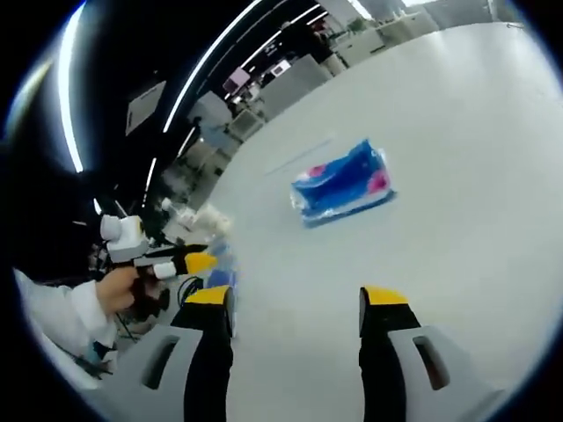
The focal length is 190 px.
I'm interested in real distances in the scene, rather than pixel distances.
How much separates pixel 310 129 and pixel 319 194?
28.3 centimetres

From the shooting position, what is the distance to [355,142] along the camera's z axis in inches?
11.34

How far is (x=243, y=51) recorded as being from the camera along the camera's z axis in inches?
141.88

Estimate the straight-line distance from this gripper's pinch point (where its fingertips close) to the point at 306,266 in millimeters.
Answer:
84

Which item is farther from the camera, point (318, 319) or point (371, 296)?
point (318, 319)

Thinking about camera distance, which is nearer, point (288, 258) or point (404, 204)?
point (404, 204)

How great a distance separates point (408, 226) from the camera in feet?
0.493

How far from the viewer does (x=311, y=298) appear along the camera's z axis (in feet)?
0.583

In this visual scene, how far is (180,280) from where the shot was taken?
510mm

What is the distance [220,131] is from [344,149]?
356.8 cm

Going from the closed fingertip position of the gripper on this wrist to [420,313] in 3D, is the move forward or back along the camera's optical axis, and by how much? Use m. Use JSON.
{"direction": "back", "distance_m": 0.030}

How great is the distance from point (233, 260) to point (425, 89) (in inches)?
19.67

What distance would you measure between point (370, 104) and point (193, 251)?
0.462 metres

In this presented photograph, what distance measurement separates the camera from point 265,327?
190 mm

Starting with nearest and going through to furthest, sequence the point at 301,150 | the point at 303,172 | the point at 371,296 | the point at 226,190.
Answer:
the point at 371,296 < the point at 303,172 < the point at 301,150 < the point at 226,190

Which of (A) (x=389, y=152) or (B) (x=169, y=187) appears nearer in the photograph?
(A) (x=389, y=152)

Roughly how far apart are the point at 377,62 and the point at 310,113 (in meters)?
0.342

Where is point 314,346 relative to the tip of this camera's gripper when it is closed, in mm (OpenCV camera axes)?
(9, 80, 11)

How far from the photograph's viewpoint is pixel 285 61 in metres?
2.557

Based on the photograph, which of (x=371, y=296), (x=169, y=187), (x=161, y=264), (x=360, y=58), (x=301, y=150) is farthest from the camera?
(x=169, y=187)

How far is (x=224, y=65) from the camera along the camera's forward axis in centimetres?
379.1

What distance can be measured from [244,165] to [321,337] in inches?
26.61

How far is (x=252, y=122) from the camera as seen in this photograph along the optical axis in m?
2.627

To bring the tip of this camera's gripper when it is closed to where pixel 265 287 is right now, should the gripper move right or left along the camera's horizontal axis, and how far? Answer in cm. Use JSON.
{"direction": "left", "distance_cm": 4.9}

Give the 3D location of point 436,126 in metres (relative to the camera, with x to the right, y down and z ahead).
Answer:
(0.195, -0.107, 0.179)

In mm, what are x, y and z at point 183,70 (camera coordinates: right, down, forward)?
(-2394, -2943, 2736)

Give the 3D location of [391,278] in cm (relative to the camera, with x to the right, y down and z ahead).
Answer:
(8.5, 6.3, 13.5)
